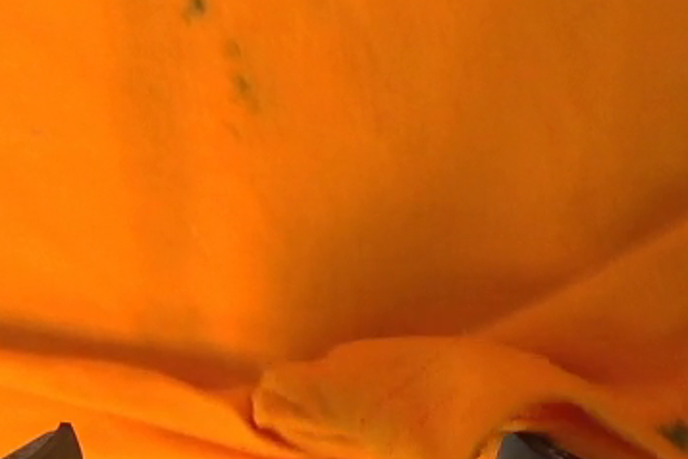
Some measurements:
jaw tip to the orange t-shirt at [266, 110] distance ... 7.1 centimetres.
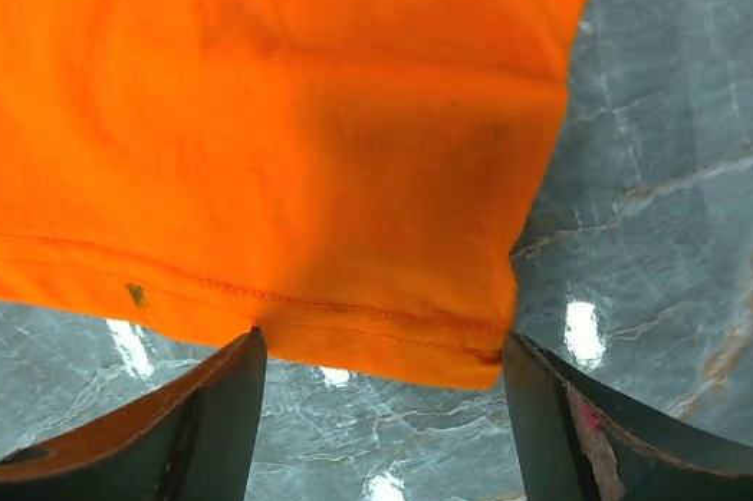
jaw tip to the orange t-shirt at [279, 138] distance ... 5.9 centimetres.
